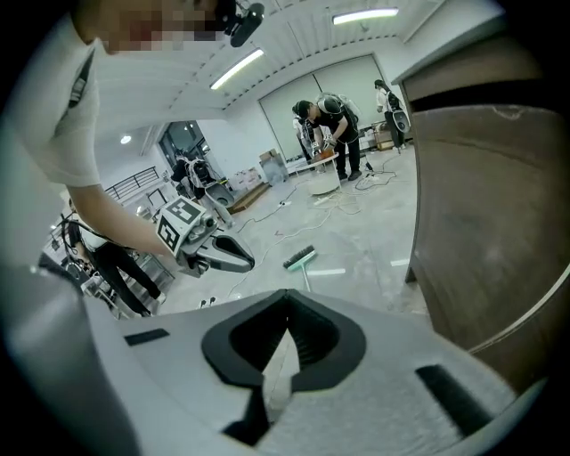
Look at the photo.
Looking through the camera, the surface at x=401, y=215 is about 83.0 cm away.
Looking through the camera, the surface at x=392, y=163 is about 176.2 cm away.
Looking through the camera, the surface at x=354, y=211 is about 114.7 cm away.
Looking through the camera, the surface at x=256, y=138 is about 389.7 cm away.
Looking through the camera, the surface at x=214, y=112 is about 311.6 cm away.
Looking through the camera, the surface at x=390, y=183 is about 128.2 cm away.
